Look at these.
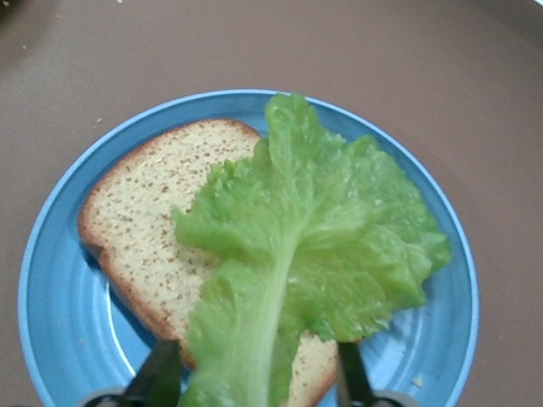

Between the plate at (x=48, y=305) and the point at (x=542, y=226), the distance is 10.1 inches.
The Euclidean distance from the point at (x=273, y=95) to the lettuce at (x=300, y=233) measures 3.8 inches.
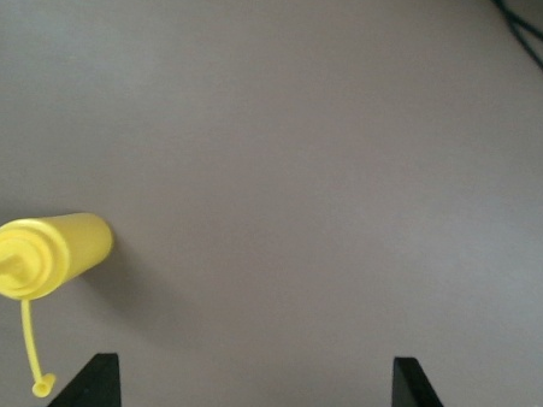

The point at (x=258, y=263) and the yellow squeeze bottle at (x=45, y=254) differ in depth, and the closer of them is the yellow squeeze bottle at (x=45, y=254).
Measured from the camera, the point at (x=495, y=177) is 17.7 inches away.
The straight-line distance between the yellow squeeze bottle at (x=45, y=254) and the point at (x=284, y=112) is 9.5 inches.
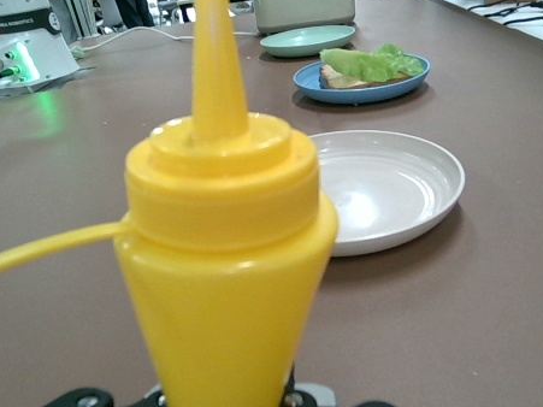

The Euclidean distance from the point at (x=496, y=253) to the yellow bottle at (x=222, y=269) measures 11.3 inches.
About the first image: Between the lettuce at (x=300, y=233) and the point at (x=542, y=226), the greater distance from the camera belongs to the point at (x=542, y=226).
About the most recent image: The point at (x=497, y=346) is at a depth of 9.7 inches.
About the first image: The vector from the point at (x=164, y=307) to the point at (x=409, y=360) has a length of 4.3 inches.
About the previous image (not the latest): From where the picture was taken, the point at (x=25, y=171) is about 16.0 inches away.
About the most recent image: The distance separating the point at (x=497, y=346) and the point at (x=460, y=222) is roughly 4.9 inches.
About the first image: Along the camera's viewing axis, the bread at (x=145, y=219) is 8.2 inches out.
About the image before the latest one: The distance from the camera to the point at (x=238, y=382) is 16.6 inches.
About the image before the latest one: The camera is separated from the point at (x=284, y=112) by 16.9 inches.
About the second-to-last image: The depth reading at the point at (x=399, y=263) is 17.3 inches.
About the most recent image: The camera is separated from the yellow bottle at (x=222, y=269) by 3.1 inches.
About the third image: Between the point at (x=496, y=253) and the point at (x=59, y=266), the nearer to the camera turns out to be the point at (x=496, y=253).
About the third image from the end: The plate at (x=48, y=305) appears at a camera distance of 7.6 inches.
